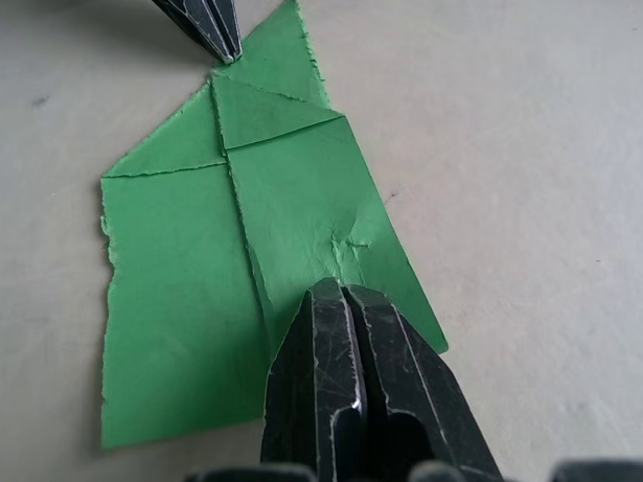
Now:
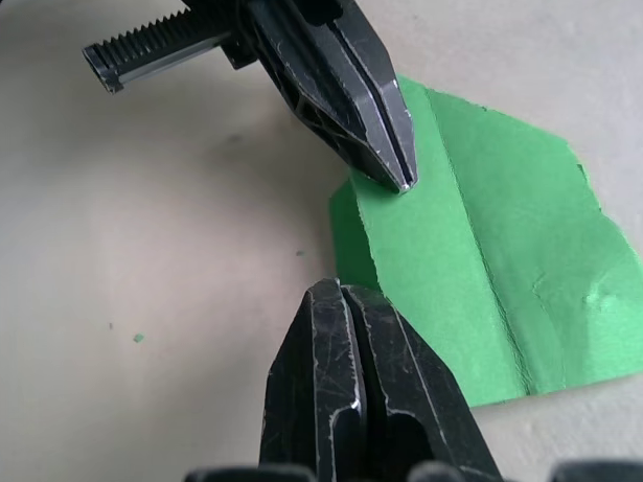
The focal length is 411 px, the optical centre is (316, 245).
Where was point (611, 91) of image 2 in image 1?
[480, 42]
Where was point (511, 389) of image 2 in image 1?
hidden
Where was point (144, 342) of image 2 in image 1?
out of view
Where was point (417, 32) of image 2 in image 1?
out of view
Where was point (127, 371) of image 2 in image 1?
out of view
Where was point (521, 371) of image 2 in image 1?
hidden
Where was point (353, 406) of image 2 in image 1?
on the gripper
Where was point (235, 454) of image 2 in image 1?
out of view
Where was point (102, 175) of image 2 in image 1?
out of view
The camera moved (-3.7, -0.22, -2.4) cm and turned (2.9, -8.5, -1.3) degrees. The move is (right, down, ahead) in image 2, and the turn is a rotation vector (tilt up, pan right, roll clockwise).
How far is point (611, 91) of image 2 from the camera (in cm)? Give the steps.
In image 1: (480, 42)
Lens distortion: small
Corrected for the turn = (480, 42) rotated by (-2.9, 8.5, 1.3) degrees = (555, 58)
Shift in x = 555 - 611 = -56 px
Pixels from centre = 555 - 316 = 239 px
Depth = (focal length * move right - pixels from centre * move ahead) / shift = (411 * (-3.7) - 239 * (-2.4)) / (-56) = (-1520.7 - (-573.6)) / (-56) = -947.1 / (-56) = 16.9 cm
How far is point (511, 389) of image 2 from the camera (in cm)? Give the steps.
In image 1: hidden, so can't triangulate
Depth by eye ≈ 10.6 cm
